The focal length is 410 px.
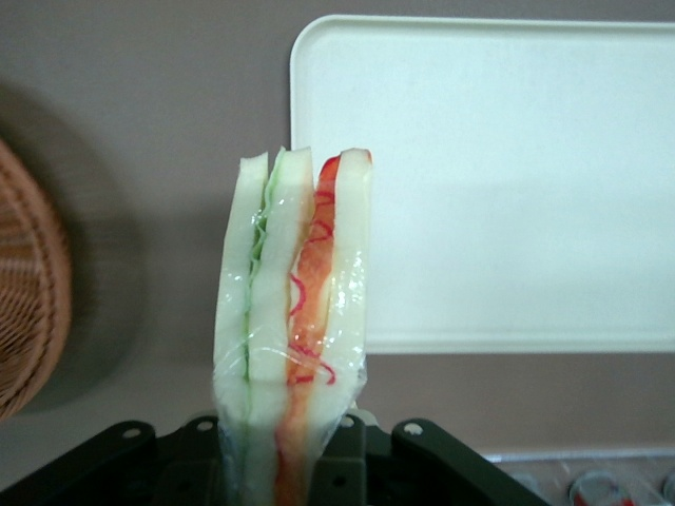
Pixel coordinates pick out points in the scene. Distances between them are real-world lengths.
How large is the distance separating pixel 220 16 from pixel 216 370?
28.1 cm

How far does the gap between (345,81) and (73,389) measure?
36.2 centimetres

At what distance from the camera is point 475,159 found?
0.328m

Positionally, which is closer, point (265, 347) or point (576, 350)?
point (265, 347)

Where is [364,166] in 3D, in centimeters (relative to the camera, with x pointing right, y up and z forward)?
(0.9, 3.6, 15.9)

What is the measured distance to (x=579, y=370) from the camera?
385 mm

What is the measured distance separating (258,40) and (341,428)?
28.9 centimetres

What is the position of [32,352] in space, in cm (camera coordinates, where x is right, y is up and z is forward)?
(-24.6, -7.5, 32.4)

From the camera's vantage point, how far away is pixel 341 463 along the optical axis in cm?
9.1

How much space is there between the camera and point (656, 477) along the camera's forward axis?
41.9 cm

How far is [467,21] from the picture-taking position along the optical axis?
11.85 inches

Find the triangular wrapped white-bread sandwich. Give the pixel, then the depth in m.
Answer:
[293,328], 0.119 m

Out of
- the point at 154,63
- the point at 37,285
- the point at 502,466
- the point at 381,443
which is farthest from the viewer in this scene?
the point at 502,466

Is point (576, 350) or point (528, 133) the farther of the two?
point (576, 350)

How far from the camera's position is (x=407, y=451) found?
0.106m

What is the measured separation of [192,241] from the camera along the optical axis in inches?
13.46

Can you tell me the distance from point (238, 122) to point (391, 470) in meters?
0.282

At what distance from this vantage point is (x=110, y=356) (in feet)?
1.203
